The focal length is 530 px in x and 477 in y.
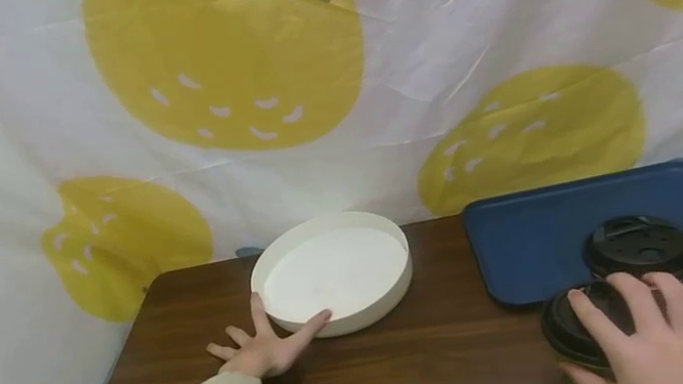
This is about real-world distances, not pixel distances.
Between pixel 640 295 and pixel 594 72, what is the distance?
0.363 m

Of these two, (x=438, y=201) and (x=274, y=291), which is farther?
(x=438, y=201)

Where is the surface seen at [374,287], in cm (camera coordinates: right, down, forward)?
(3.9, 12.9, 64.8)

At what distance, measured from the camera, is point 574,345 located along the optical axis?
0.447m

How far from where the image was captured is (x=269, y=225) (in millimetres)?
797

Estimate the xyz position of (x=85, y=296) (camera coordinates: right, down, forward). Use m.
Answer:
(-0.354, 0.160, 0.697)

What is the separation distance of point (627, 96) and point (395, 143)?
0.961ft

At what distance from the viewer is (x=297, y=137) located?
0.679 m

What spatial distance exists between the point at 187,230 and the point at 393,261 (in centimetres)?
32.2

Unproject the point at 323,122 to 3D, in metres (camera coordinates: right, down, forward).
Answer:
(-0.024, -0.096, 0.660)

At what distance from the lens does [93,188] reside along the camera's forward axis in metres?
0.696

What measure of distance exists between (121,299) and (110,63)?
38.6 centimetres

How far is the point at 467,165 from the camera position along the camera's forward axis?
0.727 metres

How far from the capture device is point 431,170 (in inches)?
28.83

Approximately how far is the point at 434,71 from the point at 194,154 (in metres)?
0.333

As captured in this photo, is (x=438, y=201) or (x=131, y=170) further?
(x=438, y=201)

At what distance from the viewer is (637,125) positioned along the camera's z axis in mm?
723

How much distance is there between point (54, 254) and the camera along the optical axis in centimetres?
66.0

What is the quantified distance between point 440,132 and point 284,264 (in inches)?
11.34

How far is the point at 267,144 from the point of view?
2.259ft
